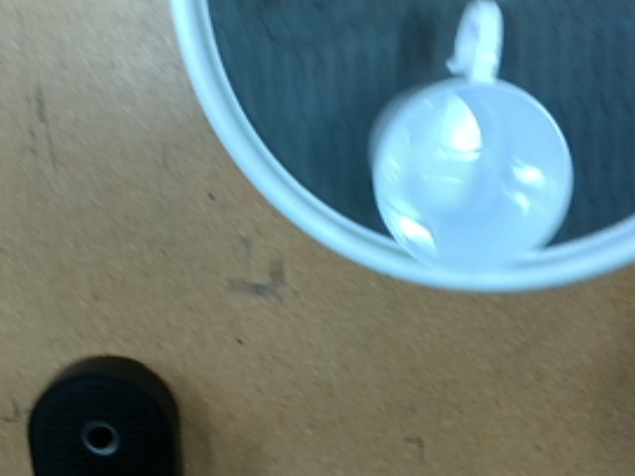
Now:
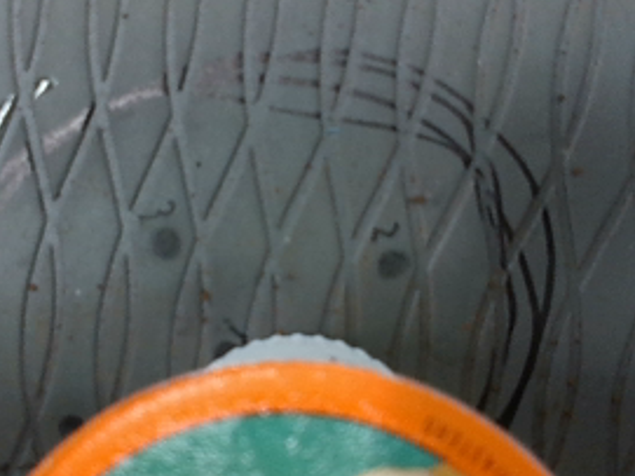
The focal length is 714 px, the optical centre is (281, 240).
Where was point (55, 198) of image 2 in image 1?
out of view
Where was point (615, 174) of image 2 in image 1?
out of view
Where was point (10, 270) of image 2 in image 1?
out of view
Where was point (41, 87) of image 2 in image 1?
out of view
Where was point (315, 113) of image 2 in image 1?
out of view
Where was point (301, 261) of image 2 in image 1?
out of view
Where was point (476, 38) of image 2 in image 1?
out of view
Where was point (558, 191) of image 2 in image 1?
out of view
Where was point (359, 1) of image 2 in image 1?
out of view
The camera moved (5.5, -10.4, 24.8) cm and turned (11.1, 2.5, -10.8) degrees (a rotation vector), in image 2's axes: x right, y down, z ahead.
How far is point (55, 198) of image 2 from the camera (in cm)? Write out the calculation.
Same point in image 1: out of view, so can't triangulate
Estimated depth ~ 9.6 cm
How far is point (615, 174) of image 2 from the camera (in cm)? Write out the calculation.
Same point in image 1: out of view, so can't triangulate
Estimated depth ~ 9.2 cm
